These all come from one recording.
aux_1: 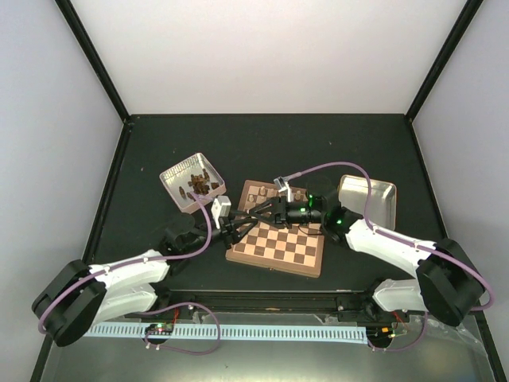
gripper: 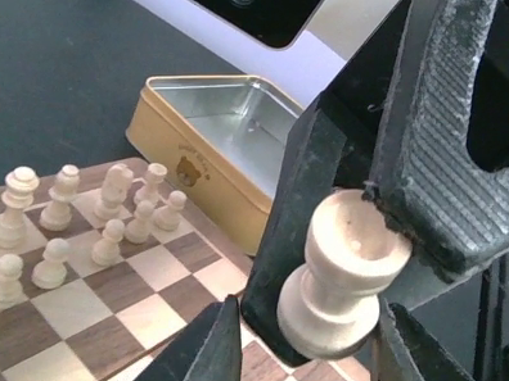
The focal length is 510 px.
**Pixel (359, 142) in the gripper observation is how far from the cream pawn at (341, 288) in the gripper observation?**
approximately 7.8 cm

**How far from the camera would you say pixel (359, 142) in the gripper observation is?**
approximately 13.7 cm

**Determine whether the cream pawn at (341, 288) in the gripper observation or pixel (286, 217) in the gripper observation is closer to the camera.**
the cream pawn at (341, 288) in the gripper observation

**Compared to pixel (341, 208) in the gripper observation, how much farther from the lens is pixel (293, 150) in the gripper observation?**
approximately 6.5 cm

